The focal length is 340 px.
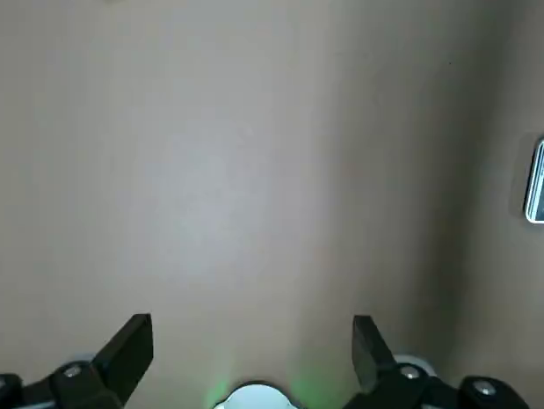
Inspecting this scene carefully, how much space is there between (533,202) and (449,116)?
213mm

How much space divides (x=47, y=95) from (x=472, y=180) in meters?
0.747

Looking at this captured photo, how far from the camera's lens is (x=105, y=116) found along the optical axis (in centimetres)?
58.5

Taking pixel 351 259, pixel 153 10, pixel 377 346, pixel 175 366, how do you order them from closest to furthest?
pixel 377 346
pixel 153 10
pixel 351 259
pixel 175 366

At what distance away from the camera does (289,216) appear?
2.022 feet

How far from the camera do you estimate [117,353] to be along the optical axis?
0.357 feet

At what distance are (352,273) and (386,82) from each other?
13.48 inches

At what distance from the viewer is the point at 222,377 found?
0.699 m

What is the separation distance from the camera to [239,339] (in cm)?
67.7

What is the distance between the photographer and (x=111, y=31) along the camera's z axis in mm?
554

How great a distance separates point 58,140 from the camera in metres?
0.596

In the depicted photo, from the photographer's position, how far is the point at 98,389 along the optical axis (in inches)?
3.34

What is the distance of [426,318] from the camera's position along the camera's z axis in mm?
655

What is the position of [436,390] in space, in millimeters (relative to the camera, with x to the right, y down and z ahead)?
(45, 51, 92)

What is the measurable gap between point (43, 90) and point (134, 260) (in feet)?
1.093

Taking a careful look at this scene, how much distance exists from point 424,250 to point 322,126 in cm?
29.5

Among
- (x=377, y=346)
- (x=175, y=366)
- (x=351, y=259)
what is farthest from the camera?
(x=175, y=366)

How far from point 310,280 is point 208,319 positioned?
217mm

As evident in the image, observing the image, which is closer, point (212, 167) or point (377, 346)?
point (377, 346)

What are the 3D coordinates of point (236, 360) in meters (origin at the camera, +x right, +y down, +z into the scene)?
(-0.072, 0.317, 0.688)

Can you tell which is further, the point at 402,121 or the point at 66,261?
the point at 66,261

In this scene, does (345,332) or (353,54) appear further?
(345,332)

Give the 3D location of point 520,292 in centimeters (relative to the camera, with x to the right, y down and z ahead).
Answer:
(47.3, 16.7, 63.9)
